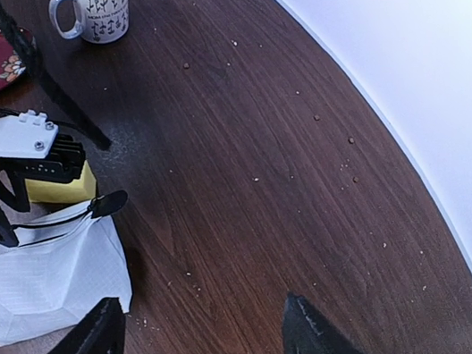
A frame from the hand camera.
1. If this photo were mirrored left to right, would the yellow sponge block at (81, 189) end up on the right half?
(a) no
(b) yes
b
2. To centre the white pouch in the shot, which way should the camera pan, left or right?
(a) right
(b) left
b
